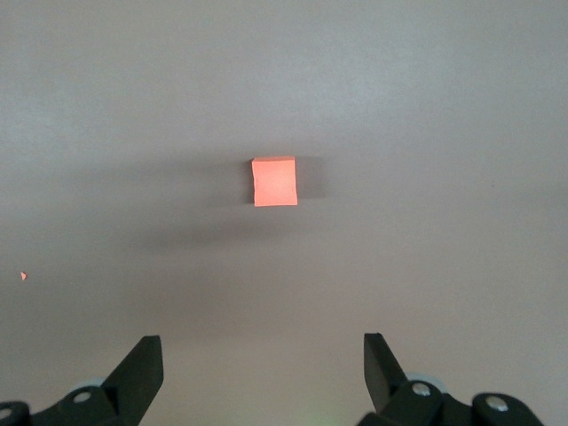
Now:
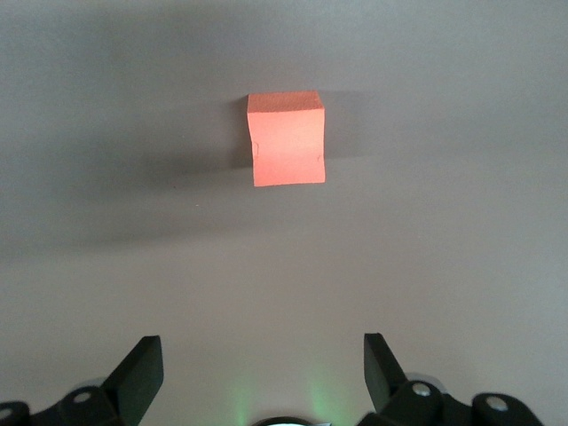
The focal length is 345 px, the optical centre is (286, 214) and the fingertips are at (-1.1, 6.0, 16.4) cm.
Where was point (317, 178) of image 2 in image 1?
[293, 202]
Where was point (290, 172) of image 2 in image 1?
[276, 197]
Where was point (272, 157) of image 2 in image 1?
[265, 187]
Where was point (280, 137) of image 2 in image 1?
[270, 175]
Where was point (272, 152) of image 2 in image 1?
[265, 184]
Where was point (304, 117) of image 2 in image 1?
[283, 164]
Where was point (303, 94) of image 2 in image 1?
[284, 157]
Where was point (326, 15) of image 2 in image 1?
[297, 116]
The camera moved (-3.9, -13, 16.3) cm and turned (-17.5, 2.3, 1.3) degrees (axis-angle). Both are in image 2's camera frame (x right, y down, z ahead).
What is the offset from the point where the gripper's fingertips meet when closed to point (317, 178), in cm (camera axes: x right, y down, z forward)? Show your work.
Same point in image 1: (293, 202)
Lens distortion: small
Corrected for the turn = (293, 202) rotated by (17.5, -2.3, -1.3) degrees = (277, 92)
Shift in y = 92 - 178 = -86 px
Pixels from centre = 92 - 214 = -122 px
Depth = (focal length * move down - pixels from centre * move ahead) / shift = (345 * (-13) - (-122) * 16.3) / (-86) = (-4485 - (-1988.6)) / (-86) = -2496.4 / (-86) = 29.0 cm
Right of the camera = (x - centre x) * depth / focal length = (317 - 286) * 29.0 / 345 = 2.6 cm
Down from the camera = (y - centre y) * depth / focal length = (178 - 214) * 29.0 / 345 = -3.0 cm
From the fingertips = (right, down, depth) - fingertips = (2.6, -3.0, 29.0) - (-1.1, 6.0, 16.4) = (3.7, -9.0, 12.6) cm
Between the fingers? no
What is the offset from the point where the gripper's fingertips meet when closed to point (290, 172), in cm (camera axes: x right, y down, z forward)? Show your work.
Same point in image 1: (276, 197)
Lens distortion: small
Corrected for the turn = (276, 197) rotated by (17.5, -2.3, -1.3) degrees = (259, 86)
Shift in y = 86 - 172 = -86 px
Pixels from centre = 86 - 214 = -128 px
Depth = (focal length * move down - pixels from centre * move ahead) / shift = (345 * (-13) - (-128) * 16.3) / (-86) = (-4485 - (-2086.4)) / (-86) = -2398.6 / (-86) = 27.9 cm
Right of the camera = (x - centre x) * depth / focal length = (290 - 286) * 27.9 / 345 = 0.3 cm
Down from the camera = (y - centre y) * depth / focal length = (172 - 214) * 27.9 / 345 = -3.4 cm
From the fingertips = (right, down, depth) - fingertips = (0.3, -3.4, 27.9) - (-1.1, 6.0, 16.4) = (1.4, -9.4, 11.5) cm
Between the fingers? no
